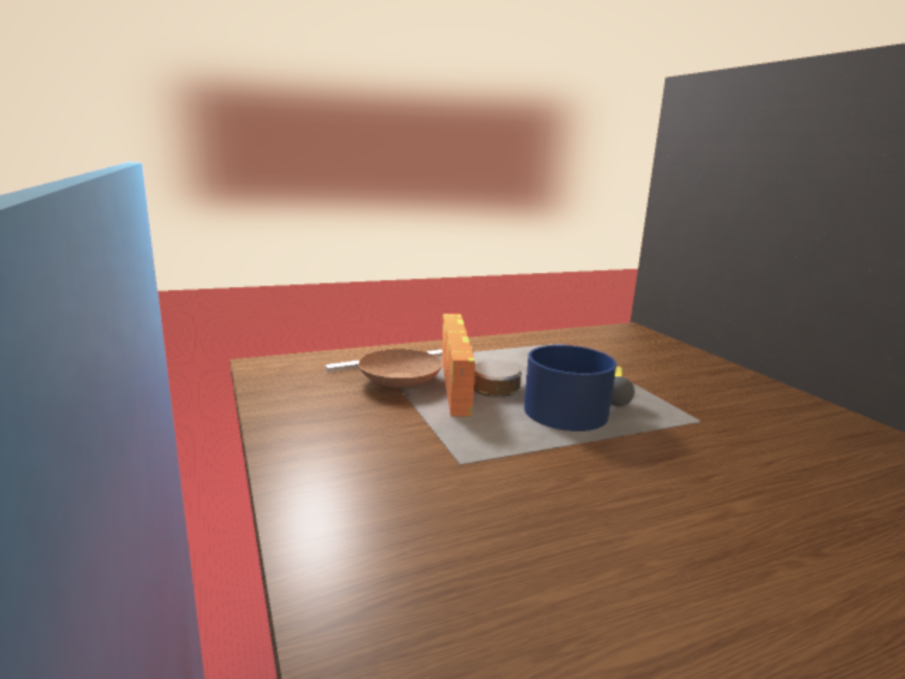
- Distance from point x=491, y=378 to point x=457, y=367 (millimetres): 107
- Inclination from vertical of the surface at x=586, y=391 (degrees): 0
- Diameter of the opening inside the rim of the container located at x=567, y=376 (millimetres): 121
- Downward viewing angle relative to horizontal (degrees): 18
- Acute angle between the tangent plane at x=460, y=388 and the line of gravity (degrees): 0
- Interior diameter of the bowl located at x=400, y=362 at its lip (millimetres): 138
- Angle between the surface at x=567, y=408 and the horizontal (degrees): 89
